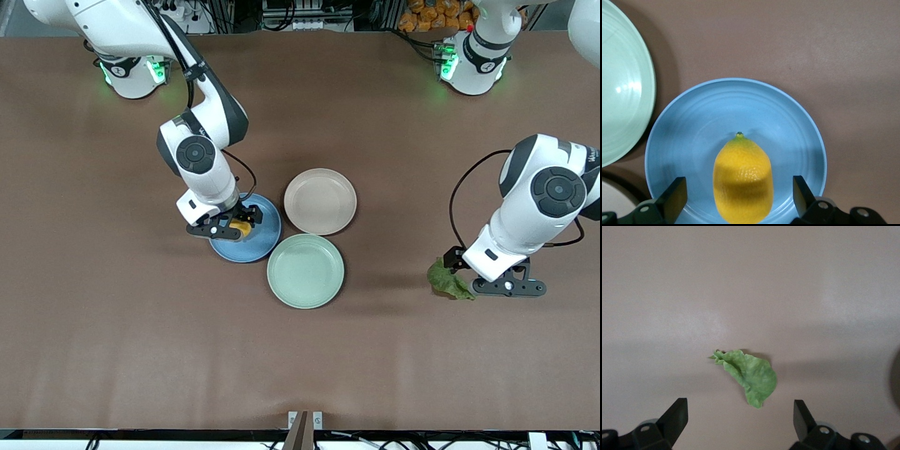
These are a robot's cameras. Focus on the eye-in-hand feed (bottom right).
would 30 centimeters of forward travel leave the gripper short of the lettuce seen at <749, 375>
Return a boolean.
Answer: False
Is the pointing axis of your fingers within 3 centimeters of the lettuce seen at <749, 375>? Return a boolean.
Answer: True
